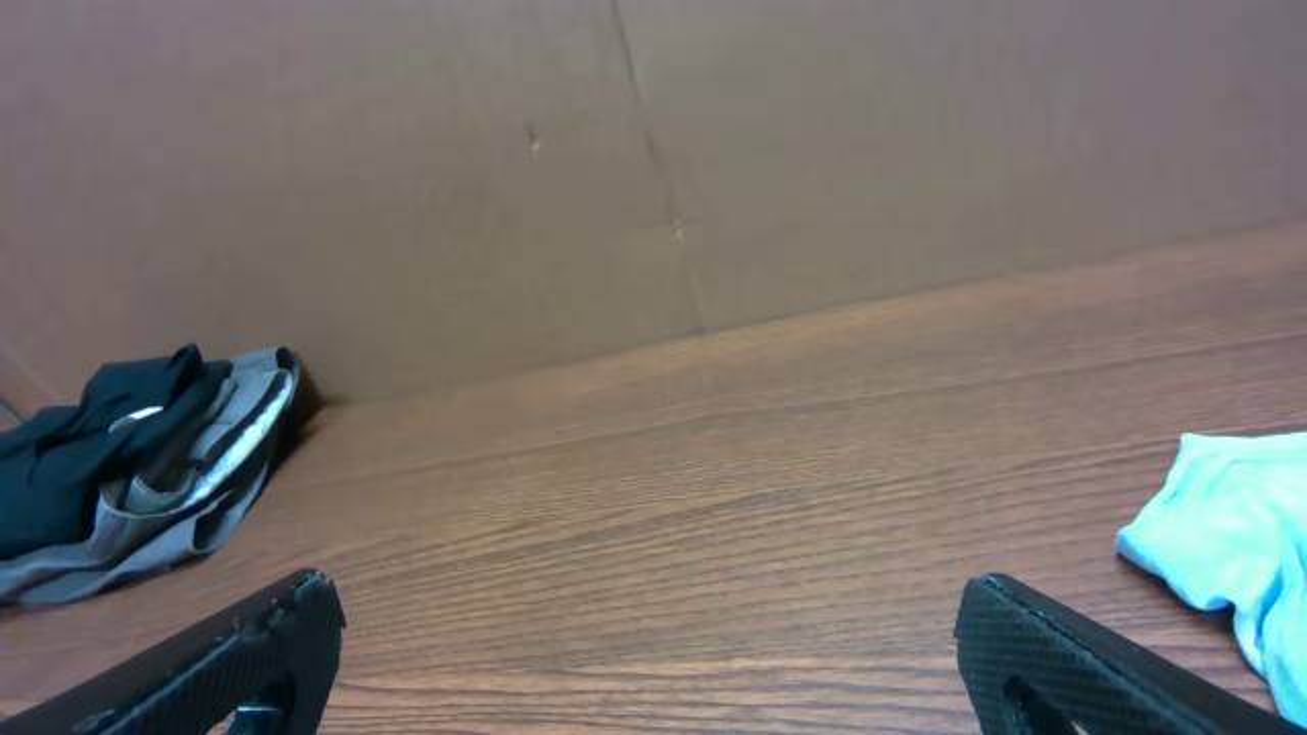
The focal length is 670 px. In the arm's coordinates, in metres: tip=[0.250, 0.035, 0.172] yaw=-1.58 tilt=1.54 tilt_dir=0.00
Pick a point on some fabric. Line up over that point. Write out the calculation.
Fabric: at (1214, 537)
Going straight down, the gripper lands: below the image
Error right in the image ~ 0.193 m
Error up in the image ~ 0.145 m
Image right, in the arm's axes = (cos(yaw), sin(yaw)) = (cos(-1.58), sin(-1.58)) = (-0.009, -1.000)
Image up, in the arm's axes = (-sin(yaw), cos(yaw)) = (1.000, -0.009)
Move = error right * image right + error up * image up = 0.193 * (-0.009, -1.000) + 0.145 * (1.000, -0.009) = (0.143, -0.194) m
Target = tip + move = (0.250, 0.035) + (0.143, -0.194) = (0.393, -0.159) m
Length of the move = sqrt(0.143**2 + (-0.194)**2) = 0.241 m
Lined up before the move (within 0.02 m)? 0.241 >= 0.02, so no
